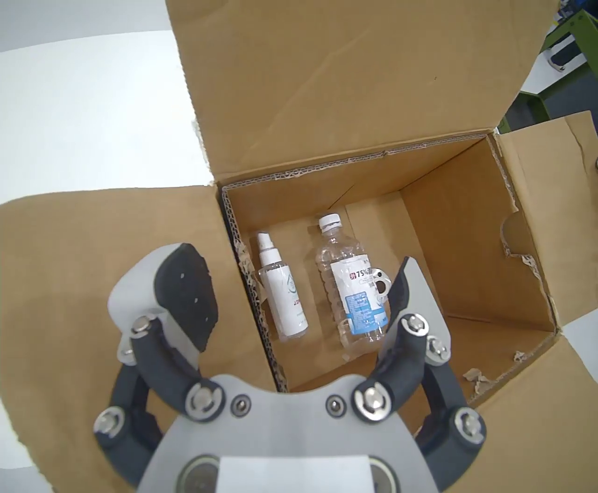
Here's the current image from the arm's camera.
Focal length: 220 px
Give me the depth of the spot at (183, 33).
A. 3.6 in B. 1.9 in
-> A
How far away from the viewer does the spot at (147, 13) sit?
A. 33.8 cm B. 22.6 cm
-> A
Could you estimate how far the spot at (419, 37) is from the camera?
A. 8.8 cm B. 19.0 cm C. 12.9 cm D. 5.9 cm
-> C
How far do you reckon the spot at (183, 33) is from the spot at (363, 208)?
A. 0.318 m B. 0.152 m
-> A
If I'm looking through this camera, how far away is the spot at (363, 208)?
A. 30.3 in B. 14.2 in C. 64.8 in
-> B
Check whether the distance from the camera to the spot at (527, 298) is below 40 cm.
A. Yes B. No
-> A
